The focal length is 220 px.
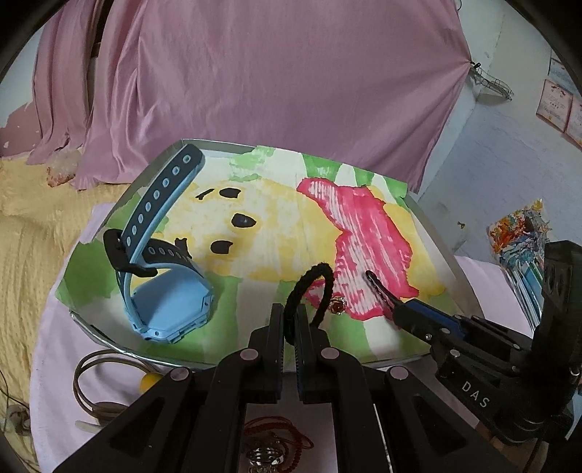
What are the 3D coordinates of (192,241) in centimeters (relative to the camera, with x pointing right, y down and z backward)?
(-7.9, -1.0, -17.4)

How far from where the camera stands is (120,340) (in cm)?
9.5

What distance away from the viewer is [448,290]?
22.3 cm

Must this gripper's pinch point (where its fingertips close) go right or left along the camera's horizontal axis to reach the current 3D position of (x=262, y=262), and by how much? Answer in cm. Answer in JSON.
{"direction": "left", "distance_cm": 2.0}

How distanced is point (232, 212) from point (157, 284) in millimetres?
111

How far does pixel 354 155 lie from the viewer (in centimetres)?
88.5

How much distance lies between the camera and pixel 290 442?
3.73 inches

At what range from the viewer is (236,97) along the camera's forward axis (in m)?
0.642

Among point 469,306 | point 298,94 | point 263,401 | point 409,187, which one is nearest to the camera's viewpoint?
point 263,401

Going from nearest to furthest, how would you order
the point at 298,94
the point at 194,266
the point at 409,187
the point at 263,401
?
1. the point at 263,401
2. the point at 194,266
3. the point at 298,94
4. the point at 409,187

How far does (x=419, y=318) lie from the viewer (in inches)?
5.44

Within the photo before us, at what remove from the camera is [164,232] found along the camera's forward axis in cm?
17.0

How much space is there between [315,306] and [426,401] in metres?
0.120

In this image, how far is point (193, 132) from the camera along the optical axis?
2.140ft

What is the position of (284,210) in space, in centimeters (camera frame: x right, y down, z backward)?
(-0.3, -4.6, -23.7)

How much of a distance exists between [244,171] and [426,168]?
1.269 metres

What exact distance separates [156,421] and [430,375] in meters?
0.203

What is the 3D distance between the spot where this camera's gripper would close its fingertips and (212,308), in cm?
5.1

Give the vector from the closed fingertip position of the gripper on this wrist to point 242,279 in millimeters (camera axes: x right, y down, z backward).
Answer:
(-33, -15, -33)

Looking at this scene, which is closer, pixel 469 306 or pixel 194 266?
pixel 194 266

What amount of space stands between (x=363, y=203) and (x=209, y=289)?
0.769 feet

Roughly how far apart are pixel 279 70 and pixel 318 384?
2.903 ft

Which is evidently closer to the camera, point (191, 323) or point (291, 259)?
point (191, 323)

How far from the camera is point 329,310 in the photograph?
167mm

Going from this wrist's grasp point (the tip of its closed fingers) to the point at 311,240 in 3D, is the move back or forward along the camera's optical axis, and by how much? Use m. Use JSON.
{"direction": "forward", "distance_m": 0.087}

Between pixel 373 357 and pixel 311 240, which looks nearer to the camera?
pixel 373 357

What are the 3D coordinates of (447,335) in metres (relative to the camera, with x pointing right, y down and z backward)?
(0.102, 0.052, -0.110)
